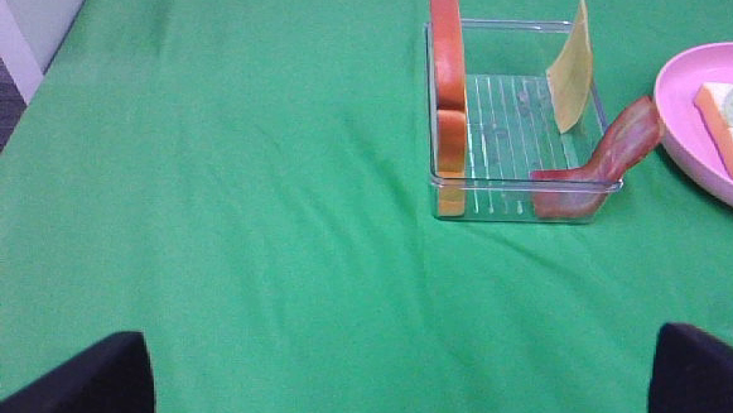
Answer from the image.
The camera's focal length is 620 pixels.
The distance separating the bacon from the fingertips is 0.344 m.
